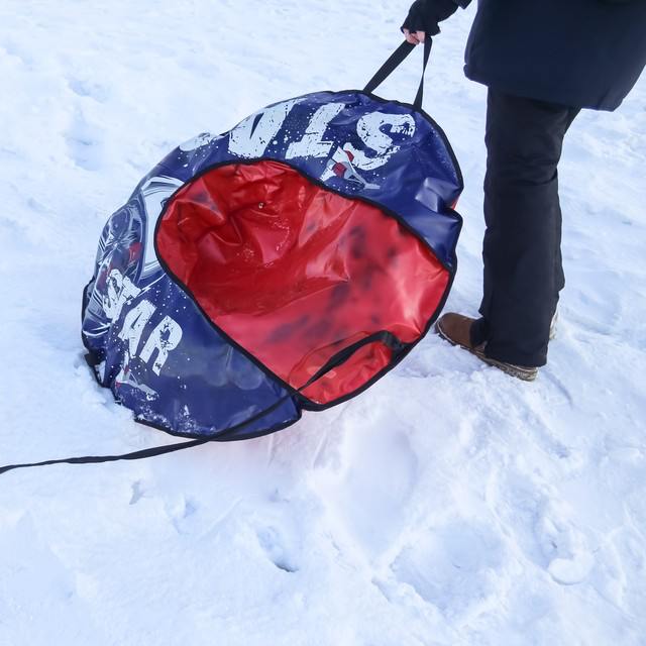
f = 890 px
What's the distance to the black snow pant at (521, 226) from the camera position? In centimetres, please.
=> 200.2
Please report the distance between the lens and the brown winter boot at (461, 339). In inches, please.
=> 85.9
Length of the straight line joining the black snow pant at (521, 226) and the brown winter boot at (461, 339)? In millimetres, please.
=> 324
